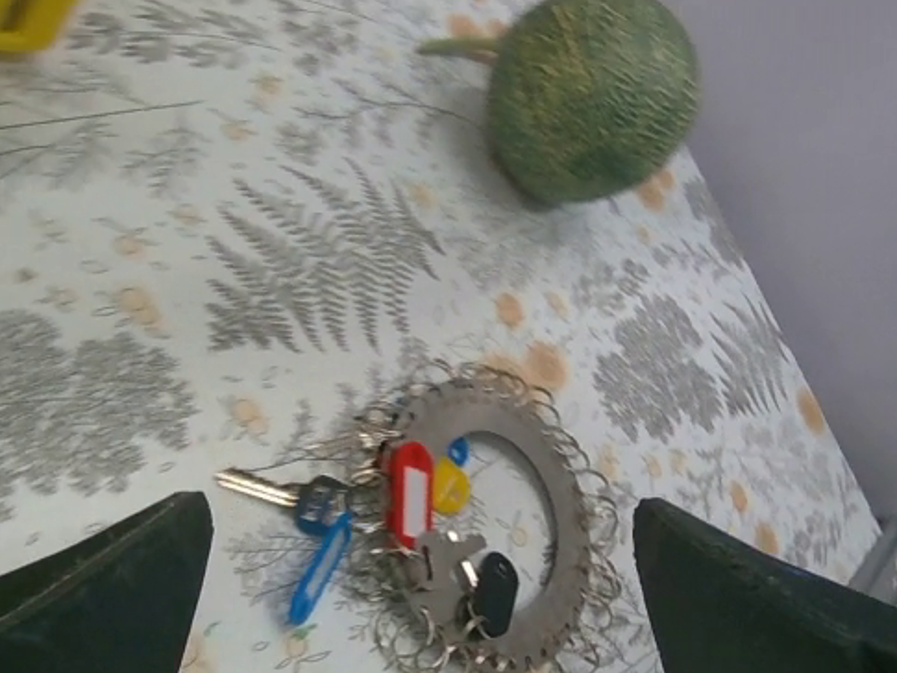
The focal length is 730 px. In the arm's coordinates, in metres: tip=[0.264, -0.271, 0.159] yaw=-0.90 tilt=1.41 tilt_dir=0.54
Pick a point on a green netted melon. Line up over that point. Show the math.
Green netted melon: pixel (594, 78)
Going straight down, the gripper lands at: (171, 627)
Error right in the picture ≈ 0.132 m
Error up in the picture ≈ 0.279 m
Picture right, in the arm's axes = (cos(yaw), sin(yaw)) = (cos(-0.90), sin(-0.90)) = (0.622, -0.783)
Picture up, in the arm's axes = (-sin(yaw), cos(yaw)) = (0.783, 0.622)
Move = error right × picture right + error up × picture up = 0.132 × (0.622, -0.783) + 0.279 × (0.783, 0.622) = (0.301, 0.070) m
Goal = tip + move = (0.264, -0.271) + (0.301, 0.070) = (0.565, -0.201) m
Length of the move = √(0.301² + 0.070²) = 0.309 m
Lined up already (within 0.02 m)? 0.309 ≥ 0.02, so no
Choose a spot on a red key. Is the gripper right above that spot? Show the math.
Red key: pixel (409, 470)
Going straight down, the gripper lands at: (171, 627)
Error right in the picture ≈ 0.082 m
Error up in the picture ≈ 0.074 m
Picture right, in the arm's axes = (cos(yaw), sin(yaw)) = (cos(-0.90), sin(-0.90)) = (0.622, -0.783)
Picture up, in the arm's axes = (-sin(yaw), cos(yaw)) = (0.783, 0.622)
Move = error right × picture right + error up × picture up = 0.082 × (0.622, -0.783) + 0.074 × (0.783, 0.622) = (0.109, -0.018) m
Goal = tip + move = (0.264, -0.271) + (0.109, -0.018) = (0.373, -0.289) m
Length of the move = √(0.109² + (-0.018)²) = 0.110 m
Lined up (within 0.02 m)? 0.110 ≥ 0.02, so no
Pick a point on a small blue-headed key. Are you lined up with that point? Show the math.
Small blue-headed key: pixel (331, 550)
Going straight down, the gripper lands at: (171, 627)
Error right in the picture ≈ 0.054 m
Error up in the picture ≈ 0.035 m
Picture right, in the arm's axes = (cos(yaw), sin(yaw)) = (cos(-0.90), sin(-0.90)) = (0.622, -0.783)
Picture up, in the arm's axes = (-sin(yaw), cos(yaw)) = (0.783, 0.622)
Move = error right × picture right + error up × picture up = 0.054 × (0.622, -0.783) + 0.035 × (0.783, 0.622) = (0.061, -0.021) m
Goal = tip + move = (0.264, -0.271) + (0.061, -0.021) = (0.325, -0.292) m
Length of the move = √(0.061² + (-0.021)²) = 0.065 m
Lined up (within 0.02 m)? 0.065 ≥ 0.02, so no
